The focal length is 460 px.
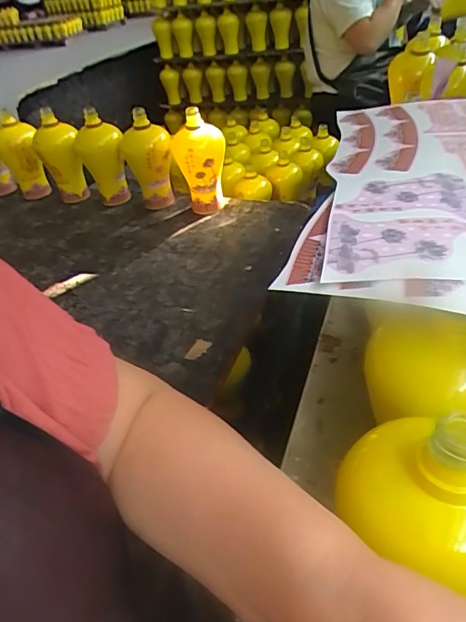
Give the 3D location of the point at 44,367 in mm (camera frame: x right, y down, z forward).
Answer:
(-105, 32, 259)

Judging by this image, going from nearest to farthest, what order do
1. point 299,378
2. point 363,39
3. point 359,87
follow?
point 299,378 → point 363,39 → point 359,87

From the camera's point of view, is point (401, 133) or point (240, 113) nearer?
point (401, 133)

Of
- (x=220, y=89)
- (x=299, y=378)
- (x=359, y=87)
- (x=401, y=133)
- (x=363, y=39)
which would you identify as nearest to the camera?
(x=401, y=133)

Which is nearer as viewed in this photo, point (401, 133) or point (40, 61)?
point (401, 133)

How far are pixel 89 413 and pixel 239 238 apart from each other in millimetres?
724

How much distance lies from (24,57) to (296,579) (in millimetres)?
1966

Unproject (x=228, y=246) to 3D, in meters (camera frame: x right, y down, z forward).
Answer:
(-0.010, -0.133, 0.951)

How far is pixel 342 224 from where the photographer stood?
408mm

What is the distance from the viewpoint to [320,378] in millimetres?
556

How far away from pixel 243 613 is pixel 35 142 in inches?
39.32

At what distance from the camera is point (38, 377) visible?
0.255m

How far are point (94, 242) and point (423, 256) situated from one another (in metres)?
0.800

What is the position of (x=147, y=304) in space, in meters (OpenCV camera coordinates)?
(-0.150, -0.012, 0.814)

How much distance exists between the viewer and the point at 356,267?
35.5cm

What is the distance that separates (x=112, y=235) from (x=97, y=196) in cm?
14.2

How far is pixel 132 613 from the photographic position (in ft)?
0.945

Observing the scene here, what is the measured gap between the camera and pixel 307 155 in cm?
140.4

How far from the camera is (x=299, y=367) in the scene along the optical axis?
40.05 inches

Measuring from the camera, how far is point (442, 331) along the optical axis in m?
0.318

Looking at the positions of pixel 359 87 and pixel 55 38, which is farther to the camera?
pixel 55 38

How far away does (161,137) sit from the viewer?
918 mm

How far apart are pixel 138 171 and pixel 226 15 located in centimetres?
96.7
